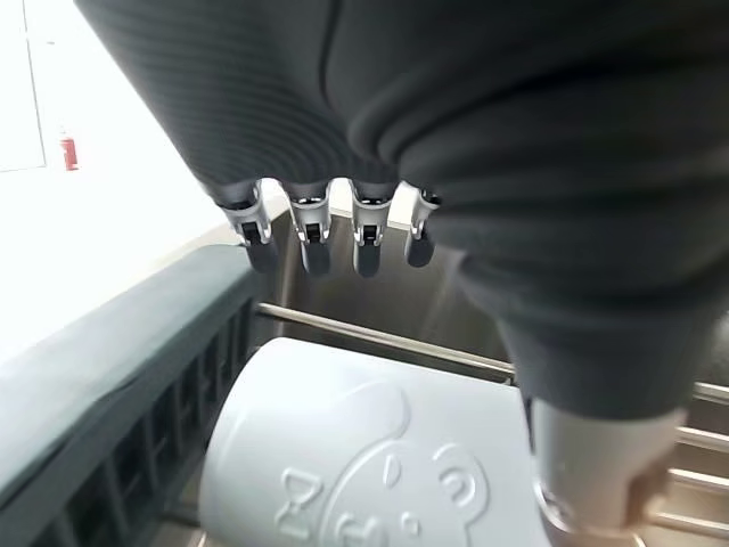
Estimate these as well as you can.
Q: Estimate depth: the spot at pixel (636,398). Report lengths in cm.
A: 6.7
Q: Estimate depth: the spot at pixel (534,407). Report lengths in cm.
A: 7.9
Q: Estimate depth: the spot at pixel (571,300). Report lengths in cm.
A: 6.1
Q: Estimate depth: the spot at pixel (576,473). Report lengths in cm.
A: 8.3
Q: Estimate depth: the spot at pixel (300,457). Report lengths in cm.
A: 10.5
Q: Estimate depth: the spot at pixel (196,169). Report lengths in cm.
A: 8.6
